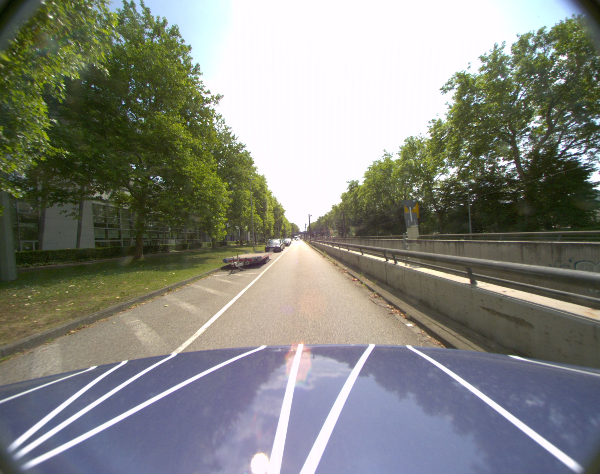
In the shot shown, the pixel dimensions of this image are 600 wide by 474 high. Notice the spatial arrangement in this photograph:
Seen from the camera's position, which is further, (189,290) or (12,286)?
(12,286)

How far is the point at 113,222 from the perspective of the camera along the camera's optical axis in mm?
43202

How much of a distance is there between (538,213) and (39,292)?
1298 inches

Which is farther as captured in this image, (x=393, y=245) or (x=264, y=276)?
(x=393, y=245)

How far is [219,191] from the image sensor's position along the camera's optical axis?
13.6 m

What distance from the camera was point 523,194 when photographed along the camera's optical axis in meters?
18.3

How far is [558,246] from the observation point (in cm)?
825

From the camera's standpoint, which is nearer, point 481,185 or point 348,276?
point 348,276

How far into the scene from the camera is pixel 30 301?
6.02 metres

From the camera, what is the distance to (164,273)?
1032 centimetres

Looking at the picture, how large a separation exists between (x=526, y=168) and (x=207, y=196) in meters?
30.2

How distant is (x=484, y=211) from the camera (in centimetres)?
2399

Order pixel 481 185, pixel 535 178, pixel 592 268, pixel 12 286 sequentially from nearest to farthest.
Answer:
pixel 592 268, pixel 12 286, pixel 535 178, pixel 481 185

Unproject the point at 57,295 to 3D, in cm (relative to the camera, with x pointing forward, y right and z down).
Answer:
(656, -759, 175)

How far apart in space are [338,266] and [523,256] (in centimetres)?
836

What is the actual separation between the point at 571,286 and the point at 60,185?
25.6 metres

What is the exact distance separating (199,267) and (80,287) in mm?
5234

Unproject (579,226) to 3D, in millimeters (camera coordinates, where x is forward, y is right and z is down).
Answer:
(16286, 21507, -999)

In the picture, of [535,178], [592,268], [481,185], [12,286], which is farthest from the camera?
[481,185]

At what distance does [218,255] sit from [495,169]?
3356cm

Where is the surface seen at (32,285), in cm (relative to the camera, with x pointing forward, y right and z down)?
(830, -1058, 180)

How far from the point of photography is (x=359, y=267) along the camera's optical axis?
833cm

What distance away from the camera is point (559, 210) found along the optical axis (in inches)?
681
